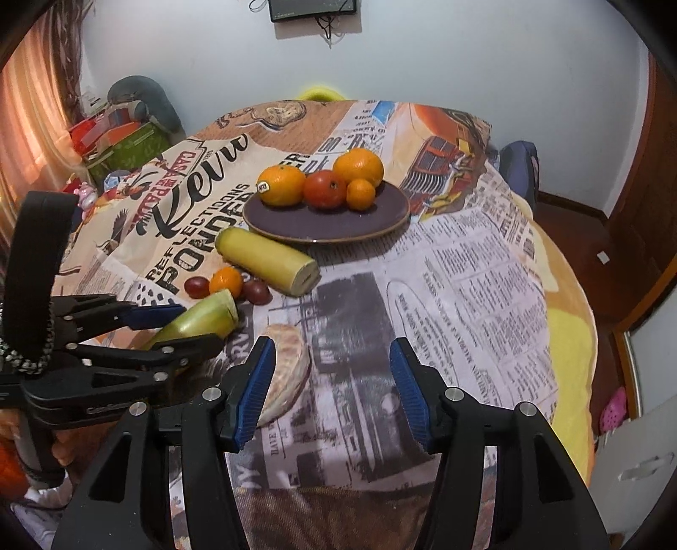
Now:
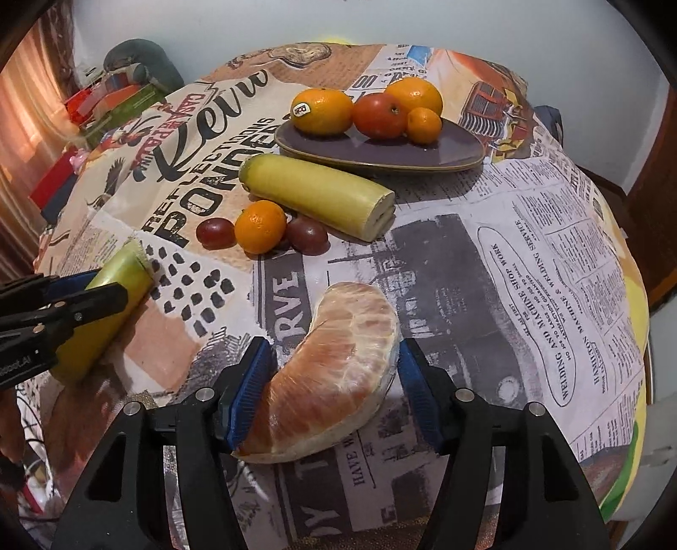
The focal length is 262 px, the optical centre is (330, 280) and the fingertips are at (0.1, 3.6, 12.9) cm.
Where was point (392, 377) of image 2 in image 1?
[300, 386]
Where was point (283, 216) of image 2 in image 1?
[241, 278]
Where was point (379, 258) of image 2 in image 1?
[304, 307]
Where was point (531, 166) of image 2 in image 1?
[459, 219]
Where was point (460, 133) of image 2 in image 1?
[396, 196]
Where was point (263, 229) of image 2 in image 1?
[227, 288]
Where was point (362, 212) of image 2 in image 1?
[290, 278]
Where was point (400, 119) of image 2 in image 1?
[338, 193]
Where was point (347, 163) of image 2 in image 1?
[285, 239]
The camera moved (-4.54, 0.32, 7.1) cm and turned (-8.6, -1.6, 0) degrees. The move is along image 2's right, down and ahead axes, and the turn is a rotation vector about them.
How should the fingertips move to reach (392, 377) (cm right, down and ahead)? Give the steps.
Same point in image 1: (300, 386)
Lens distortion: too large to triangulate
Depth by eye ≈ 11.3 cm
Right of the camera ≈ 2.9 cm
Down from the camera ≈ 4.5 cm
From the fingertips = (right, down, depth) − fingertips = (2.9, 4.5, 11.3) − (0.1, 3.6, 12.9) = (2.8, 0.9, -1.6) cm
Would closing now pinch that exact spot? maybe
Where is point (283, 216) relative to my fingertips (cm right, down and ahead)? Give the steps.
Same point in image 1: (241, 278)
Lens distortion: too large to triangulate
Depth by eye ≈ 15.5 cm
Right of the camera ≈ -2.9 cm
Down from the camera ≈ -3.9 cm
From the fingertips = (right, down, depth) − fingertips = (-2.9, -3.9, 15.5) − (0.1, 3.6, 12.9) = (-3.0, -7.5, 2.6) cm
Would closing now pinch that exact spot? no
